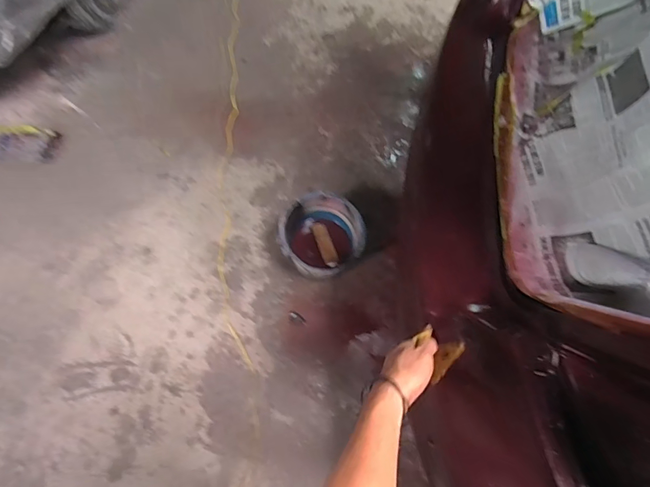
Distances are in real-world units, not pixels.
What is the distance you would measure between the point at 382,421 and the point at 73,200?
55.37 inches

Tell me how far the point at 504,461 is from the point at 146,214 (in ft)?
4.344

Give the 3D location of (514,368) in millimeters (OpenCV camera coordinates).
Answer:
(271, 179, 559)

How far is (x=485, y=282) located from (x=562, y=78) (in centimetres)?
47.1

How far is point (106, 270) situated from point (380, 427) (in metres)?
1.217

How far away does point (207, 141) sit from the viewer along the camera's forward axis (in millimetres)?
1508

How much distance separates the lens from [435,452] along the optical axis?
66.7 cm

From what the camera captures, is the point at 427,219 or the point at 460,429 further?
the point at 427,219

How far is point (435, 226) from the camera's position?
786 mm

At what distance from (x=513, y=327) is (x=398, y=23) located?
1478 mm

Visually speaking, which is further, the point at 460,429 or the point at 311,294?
the point at 311,294

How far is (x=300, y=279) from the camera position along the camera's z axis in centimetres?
139.4

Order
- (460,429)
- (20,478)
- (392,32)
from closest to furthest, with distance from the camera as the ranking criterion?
(460,429), (20,478), (392,32)

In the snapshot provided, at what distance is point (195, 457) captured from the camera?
3.827 feet

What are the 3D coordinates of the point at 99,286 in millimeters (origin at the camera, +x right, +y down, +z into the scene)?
(-757, 145, 1311)

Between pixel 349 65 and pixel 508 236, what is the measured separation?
127.6 centimetres

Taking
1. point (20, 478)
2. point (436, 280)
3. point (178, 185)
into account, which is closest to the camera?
point (436, 280)

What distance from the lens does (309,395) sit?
4.077ft

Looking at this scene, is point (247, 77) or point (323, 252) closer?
point (323, 252)

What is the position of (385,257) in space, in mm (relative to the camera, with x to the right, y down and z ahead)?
(217, 49, 1412)

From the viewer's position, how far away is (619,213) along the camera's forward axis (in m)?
0.640

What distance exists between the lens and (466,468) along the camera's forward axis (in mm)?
607

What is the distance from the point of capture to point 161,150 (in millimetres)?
1486
